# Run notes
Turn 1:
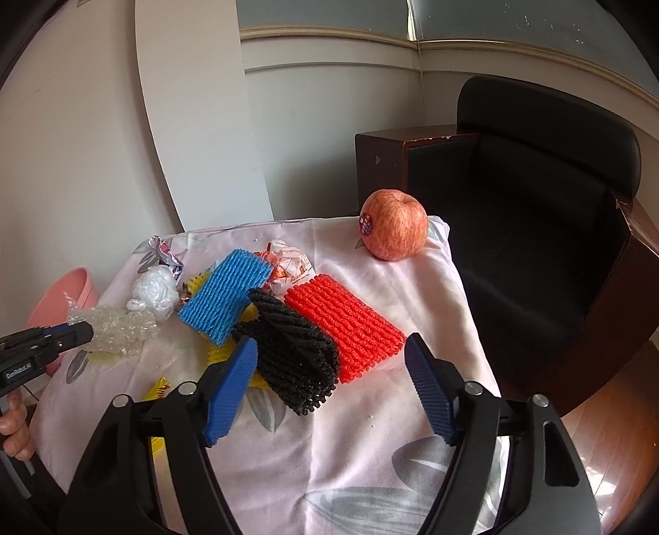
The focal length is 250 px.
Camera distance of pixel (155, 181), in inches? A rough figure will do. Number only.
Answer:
23
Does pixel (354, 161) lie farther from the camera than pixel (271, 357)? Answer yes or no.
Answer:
yes
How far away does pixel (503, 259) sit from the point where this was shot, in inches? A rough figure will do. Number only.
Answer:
19
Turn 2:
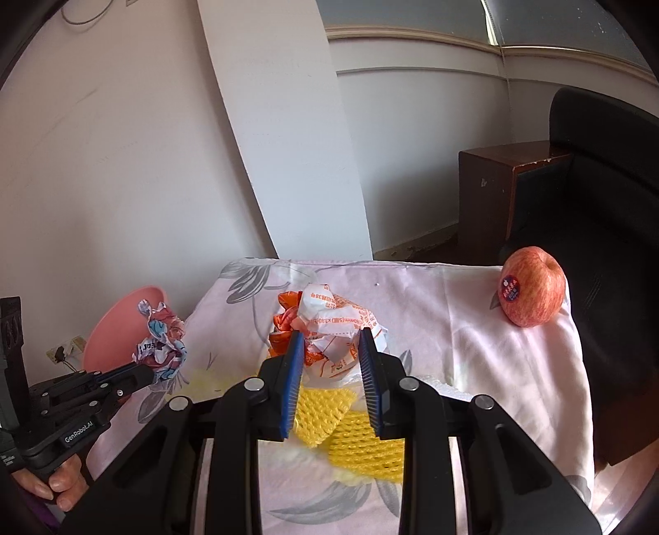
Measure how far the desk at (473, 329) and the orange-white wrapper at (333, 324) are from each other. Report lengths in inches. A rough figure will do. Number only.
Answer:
7
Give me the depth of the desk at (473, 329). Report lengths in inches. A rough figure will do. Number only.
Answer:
9
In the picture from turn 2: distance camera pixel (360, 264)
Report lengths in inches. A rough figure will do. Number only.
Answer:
13
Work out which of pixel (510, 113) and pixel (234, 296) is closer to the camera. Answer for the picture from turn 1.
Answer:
pixel (234, 296)
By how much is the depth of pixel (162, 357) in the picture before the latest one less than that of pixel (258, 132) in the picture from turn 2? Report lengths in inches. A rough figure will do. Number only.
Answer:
11
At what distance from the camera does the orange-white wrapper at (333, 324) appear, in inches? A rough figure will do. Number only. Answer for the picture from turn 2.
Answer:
5
